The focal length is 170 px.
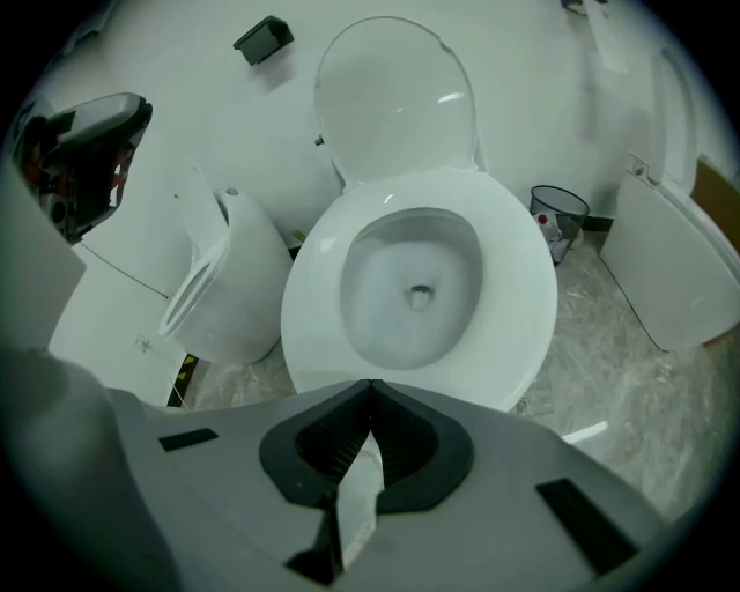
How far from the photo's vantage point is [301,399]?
81 millimetres

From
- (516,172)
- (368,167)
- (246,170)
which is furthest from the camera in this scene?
(246,170)

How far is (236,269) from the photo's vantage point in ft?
1.66

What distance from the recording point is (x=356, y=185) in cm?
39.4

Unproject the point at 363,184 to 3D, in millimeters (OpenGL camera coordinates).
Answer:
(-18, 277, -393)

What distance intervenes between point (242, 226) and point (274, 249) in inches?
6.54

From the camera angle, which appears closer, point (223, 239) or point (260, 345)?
point (223, 239)

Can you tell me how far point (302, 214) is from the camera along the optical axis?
863 millimetres

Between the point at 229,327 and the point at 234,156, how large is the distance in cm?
83.4

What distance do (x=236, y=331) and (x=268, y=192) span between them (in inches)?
28.01

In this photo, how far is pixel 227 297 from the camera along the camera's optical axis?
48.7cm

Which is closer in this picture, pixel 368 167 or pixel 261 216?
pixel 368 167

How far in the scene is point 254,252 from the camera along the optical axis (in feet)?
1.89

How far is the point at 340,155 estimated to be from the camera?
359 millimetres

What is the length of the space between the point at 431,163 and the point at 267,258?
0.65 meters

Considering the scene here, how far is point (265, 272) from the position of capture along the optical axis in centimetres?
61.6

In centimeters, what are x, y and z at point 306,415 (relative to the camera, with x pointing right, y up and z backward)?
(-2.8, -5.3, -6.6)
